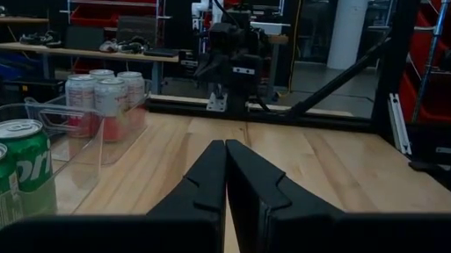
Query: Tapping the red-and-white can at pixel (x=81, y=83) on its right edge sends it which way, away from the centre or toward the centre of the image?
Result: away from the centre
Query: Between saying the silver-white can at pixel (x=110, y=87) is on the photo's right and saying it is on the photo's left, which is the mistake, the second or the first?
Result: the first
